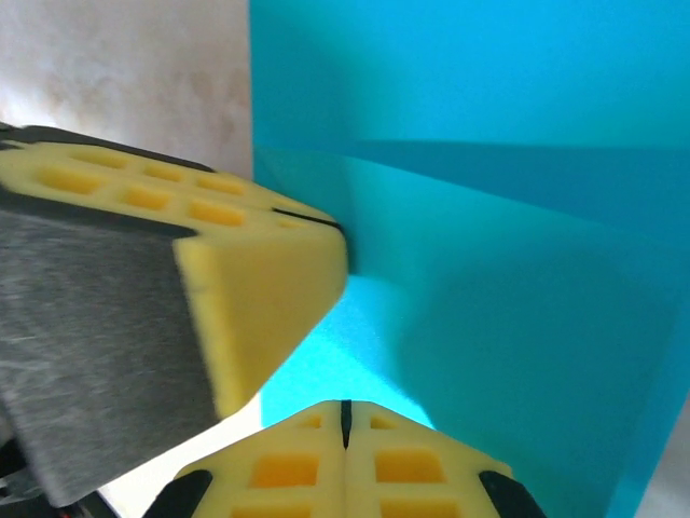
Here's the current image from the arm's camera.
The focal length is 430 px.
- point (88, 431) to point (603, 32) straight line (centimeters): 10.1
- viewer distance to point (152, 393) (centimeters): 6.9
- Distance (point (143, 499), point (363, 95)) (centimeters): 26.1
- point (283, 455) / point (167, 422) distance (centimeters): 2.1
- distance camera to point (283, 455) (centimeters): 7.1
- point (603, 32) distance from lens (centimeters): 6.1
